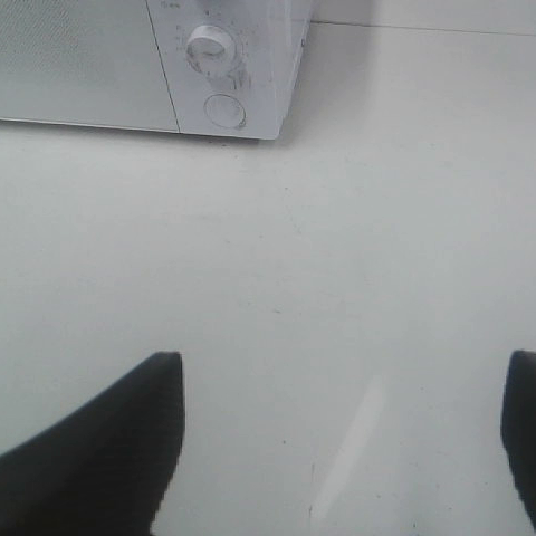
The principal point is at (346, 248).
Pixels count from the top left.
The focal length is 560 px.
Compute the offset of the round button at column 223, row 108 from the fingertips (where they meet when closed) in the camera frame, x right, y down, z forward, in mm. (-109, -153, 376)
